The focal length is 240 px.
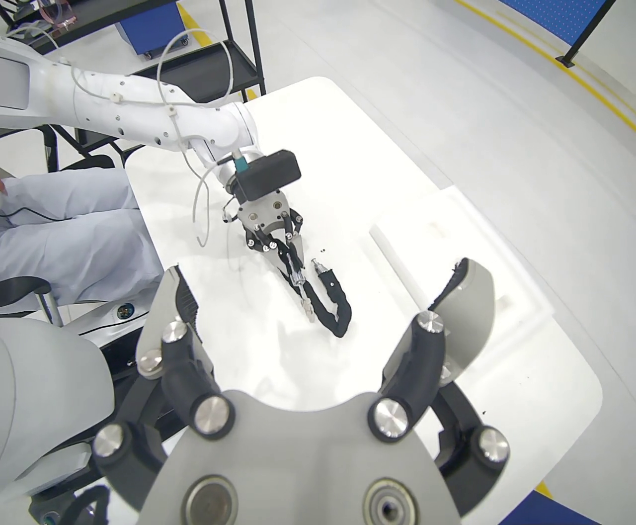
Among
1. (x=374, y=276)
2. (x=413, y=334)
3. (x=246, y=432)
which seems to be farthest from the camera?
(x=374, y=276)

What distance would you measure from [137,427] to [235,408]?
0.118ft

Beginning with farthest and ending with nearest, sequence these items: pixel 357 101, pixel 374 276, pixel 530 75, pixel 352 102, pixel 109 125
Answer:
pixel 530 75, pixel 357 101, pixel 352 102, pixel 374 276, pixel 109 125

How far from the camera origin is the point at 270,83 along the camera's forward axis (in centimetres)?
165.3

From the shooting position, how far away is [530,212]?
1235 millimetres

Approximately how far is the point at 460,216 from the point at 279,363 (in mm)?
457

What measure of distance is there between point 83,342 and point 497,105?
2.44m

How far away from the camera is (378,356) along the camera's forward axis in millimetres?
414

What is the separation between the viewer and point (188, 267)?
470mm

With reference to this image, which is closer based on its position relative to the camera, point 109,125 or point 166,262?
point 109,125

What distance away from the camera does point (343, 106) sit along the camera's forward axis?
638mm

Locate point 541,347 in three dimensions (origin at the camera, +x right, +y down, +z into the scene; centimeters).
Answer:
(44.8, 17.7, 41.1)

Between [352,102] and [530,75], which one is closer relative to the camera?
[352,102]

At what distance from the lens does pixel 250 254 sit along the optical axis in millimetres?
482

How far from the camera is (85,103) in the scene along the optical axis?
0.944 ft

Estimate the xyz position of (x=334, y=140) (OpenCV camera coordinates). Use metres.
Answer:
(0.065, -0.290, 0.592)

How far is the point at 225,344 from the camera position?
42.0cm

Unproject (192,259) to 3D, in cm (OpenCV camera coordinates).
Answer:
(-23.4, 1.1, 47.7)

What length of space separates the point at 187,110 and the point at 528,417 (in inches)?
29.07

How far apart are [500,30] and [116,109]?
335.3 cm

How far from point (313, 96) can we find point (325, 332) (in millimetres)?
631

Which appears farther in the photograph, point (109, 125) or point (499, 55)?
point (499, 55)

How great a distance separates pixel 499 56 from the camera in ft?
5.91
